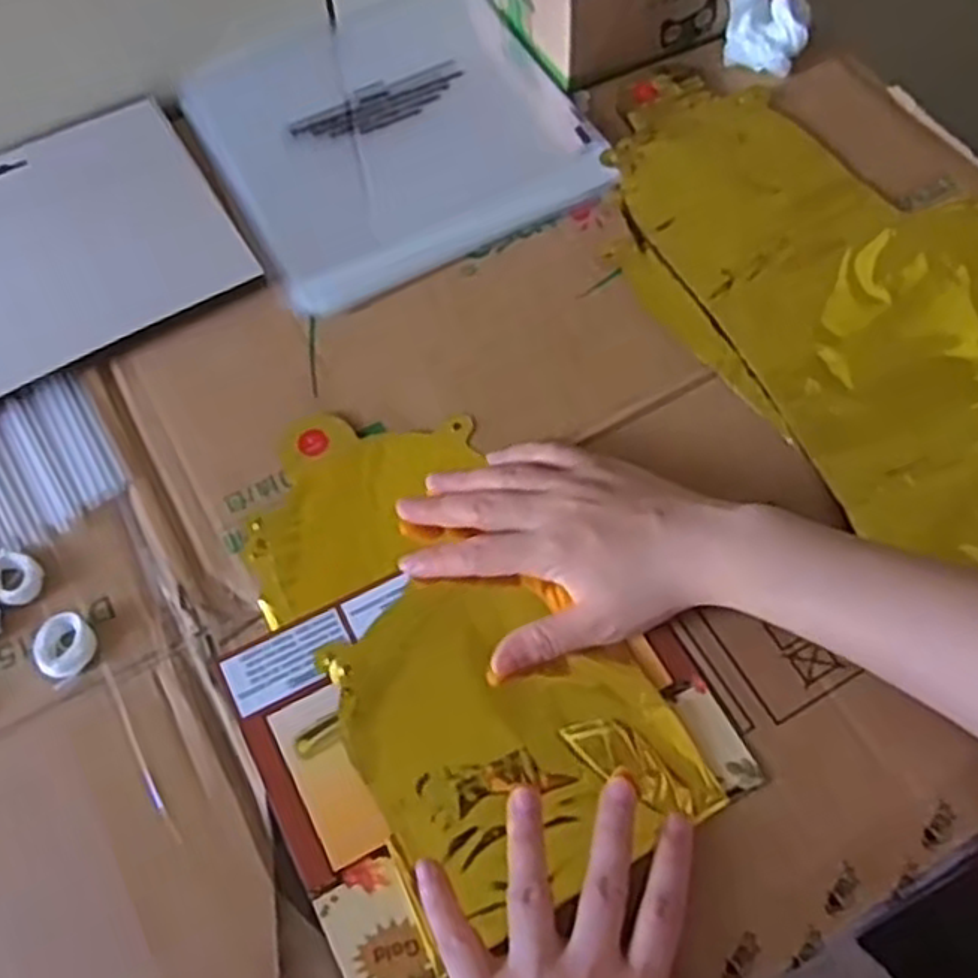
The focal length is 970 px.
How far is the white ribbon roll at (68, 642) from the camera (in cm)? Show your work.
Edges: (63, 611), (63, 681)
True size ≈ 3.1 cm
Size in pixels = 681 - 611 = 70 px
Depth = focal length × true size / size in pixels = 970 × 3.1 / 70 = 43.0 cm
